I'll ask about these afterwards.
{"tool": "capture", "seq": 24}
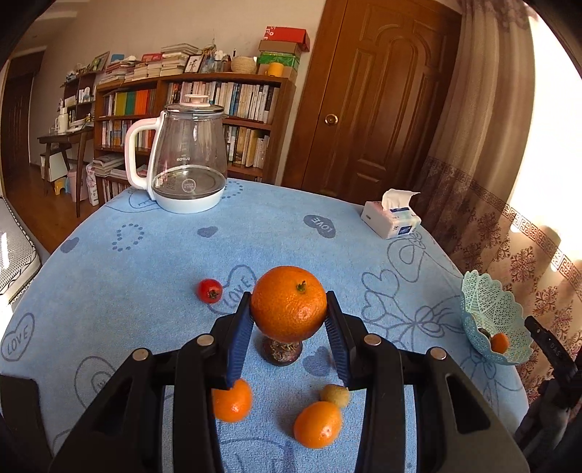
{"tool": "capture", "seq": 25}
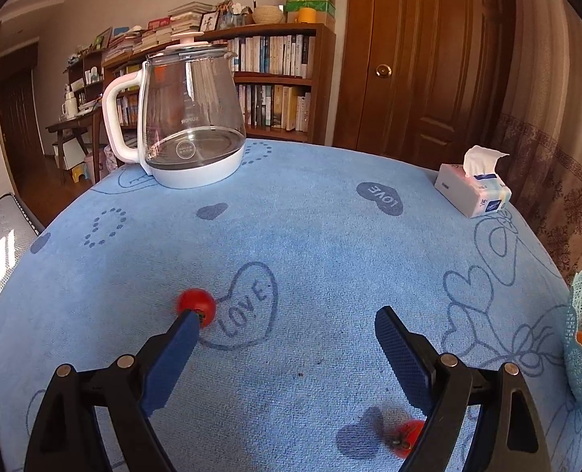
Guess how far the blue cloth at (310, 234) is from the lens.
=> 24.6 centimeters
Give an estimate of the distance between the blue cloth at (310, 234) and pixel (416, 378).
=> 18.8 centimeters
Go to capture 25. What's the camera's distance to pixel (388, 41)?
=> 82.5 centimeters
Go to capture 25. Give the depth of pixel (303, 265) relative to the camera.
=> 21.5 centimeters
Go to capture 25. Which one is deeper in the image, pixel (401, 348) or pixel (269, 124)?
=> Pixel (269, 124)
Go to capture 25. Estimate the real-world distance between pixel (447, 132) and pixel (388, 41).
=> 52.8 centimeters
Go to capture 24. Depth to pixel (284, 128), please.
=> 121.0 centimeters
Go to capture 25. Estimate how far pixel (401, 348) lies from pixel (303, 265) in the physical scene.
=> 13.9 centimeters
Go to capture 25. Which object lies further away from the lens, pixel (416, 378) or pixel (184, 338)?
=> Pixel (184, 338)
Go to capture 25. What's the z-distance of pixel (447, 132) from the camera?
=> 96.5 centimeters
